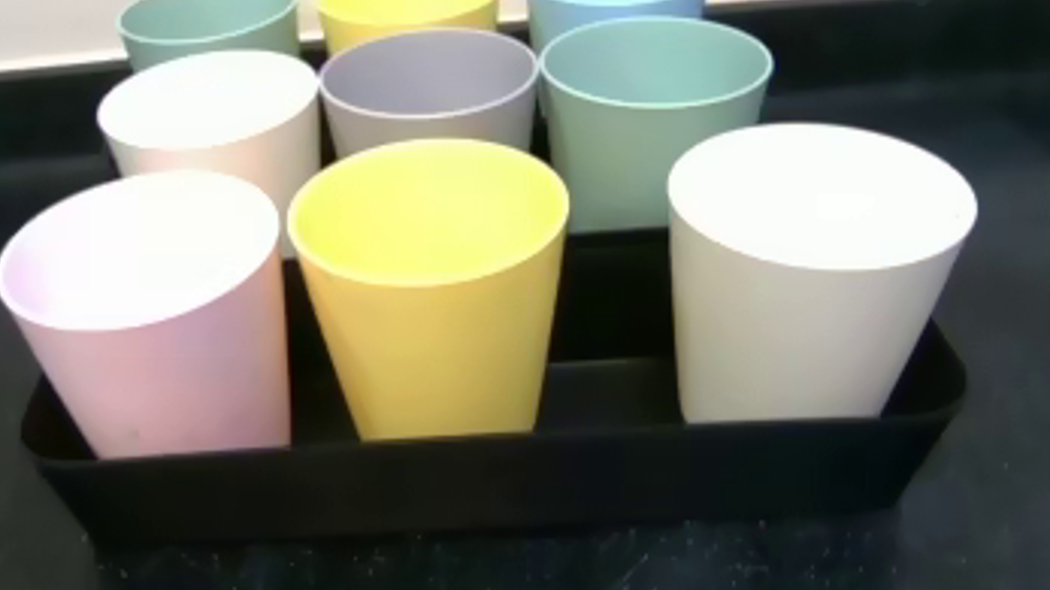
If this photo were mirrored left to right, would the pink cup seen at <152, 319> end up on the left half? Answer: no
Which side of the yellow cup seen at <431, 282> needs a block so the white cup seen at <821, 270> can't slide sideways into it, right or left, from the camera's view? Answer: right
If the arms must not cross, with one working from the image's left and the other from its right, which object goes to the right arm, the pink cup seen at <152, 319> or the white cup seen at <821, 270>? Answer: the white cup
